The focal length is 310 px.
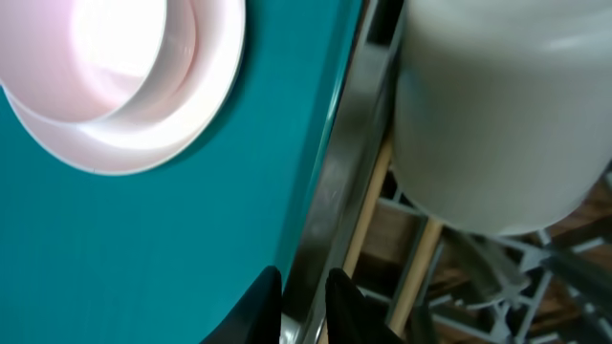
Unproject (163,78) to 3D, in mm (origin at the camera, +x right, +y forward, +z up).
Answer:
(-78, 172, 51)

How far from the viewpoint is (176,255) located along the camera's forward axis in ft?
0.71

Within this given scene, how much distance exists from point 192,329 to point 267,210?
0.348ft

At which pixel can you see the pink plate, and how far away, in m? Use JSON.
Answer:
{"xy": [192, 124], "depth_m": 0.192}

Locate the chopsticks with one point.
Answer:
[368, 220]

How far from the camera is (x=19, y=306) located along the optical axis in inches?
10.12

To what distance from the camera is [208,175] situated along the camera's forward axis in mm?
207

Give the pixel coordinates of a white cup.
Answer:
(497, 114)

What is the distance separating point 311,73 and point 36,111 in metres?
0.16

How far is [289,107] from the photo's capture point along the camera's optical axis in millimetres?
190

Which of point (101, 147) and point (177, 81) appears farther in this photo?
point (101, 147)

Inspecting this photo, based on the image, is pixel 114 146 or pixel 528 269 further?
pixel 114 146

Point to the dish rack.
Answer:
(335, 182)

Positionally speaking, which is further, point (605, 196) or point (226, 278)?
point (226, 278)

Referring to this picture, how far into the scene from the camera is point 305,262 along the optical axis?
0.306ft

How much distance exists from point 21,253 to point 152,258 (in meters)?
0.12

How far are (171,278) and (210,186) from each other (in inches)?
2.96

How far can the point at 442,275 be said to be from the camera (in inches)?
7.16

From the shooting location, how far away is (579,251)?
16.4 centimetres

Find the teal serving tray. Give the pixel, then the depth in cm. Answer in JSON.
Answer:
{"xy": [142, 249], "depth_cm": 22.4}

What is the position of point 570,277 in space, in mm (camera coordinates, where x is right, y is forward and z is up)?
(140, 161, -56)

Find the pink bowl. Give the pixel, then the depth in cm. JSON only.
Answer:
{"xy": [115, 48], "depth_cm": 20.6}

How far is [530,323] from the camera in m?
0.17
